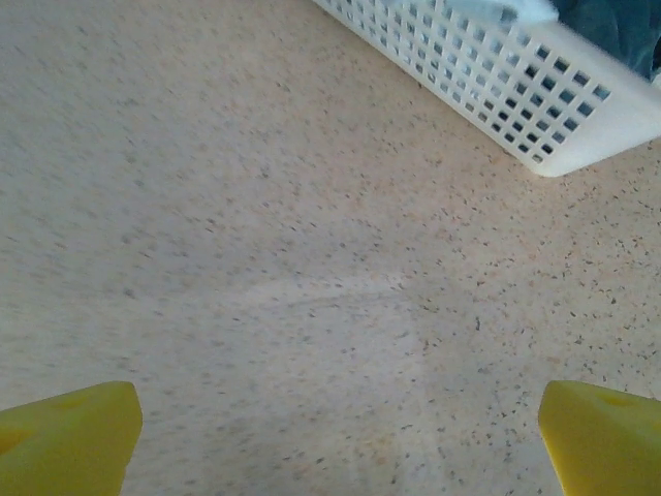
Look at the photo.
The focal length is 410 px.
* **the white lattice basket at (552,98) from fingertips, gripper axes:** right 10.6 cm / up 5.3 cm / forward 14.3 cm
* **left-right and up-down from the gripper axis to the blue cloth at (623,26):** right 16.3 cm / up 8.6 cm
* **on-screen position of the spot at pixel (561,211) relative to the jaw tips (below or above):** above
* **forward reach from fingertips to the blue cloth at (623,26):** 19.3 cm
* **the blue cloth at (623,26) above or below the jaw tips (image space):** above
